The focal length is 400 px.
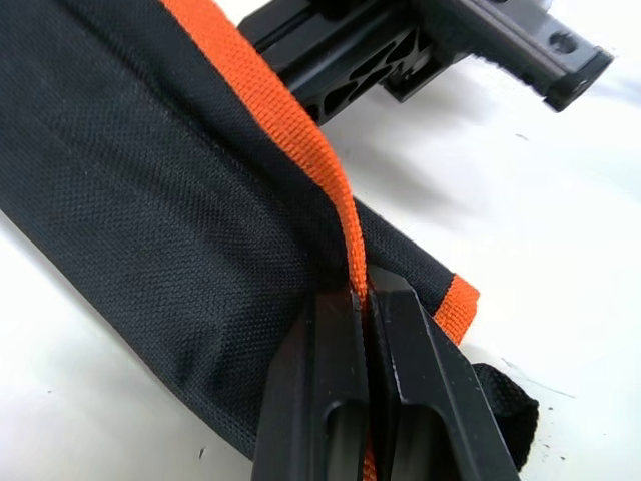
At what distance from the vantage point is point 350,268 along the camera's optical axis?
8.9cm

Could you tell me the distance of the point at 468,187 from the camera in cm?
14.1

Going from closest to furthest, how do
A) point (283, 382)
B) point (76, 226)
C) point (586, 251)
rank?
point (283, 382), point (76, 226), point (586, 251)

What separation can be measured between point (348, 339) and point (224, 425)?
3.6 centimetres

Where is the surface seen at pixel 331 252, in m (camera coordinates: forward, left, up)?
(0.098, -0.003, -0.003)

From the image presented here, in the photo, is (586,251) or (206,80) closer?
(206,80)

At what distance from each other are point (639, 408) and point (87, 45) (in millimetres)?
179

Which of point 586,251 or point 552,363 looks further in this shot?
point 586,251

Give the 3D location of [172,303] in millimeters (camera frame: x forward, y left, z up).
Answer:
(87, 33, -14)

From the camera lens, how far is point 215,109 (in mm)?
96

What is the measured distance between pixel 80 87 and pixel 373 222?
0.266 feet

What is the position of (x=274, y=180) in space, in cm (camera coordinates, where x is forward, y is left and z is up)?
(9.8, 1.1, 1.5)

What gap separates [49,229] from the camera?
0.091m

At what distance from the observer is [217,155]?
98mm

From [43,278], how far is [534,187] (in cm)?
16.2

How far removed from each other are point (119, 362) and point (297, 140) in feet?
0.223

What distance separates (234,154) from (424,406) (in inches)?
2.83

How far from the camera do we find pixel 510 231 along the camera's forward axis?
135 millimetres

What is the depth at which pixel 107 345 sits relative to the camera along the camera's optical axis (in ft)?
0.313

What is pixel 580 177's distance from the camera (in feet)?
0.511

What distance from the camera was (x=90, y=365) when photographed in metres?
0.094

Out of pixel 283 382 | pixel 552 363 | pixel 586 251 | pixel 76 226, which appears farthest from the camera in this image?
pixel 586 251
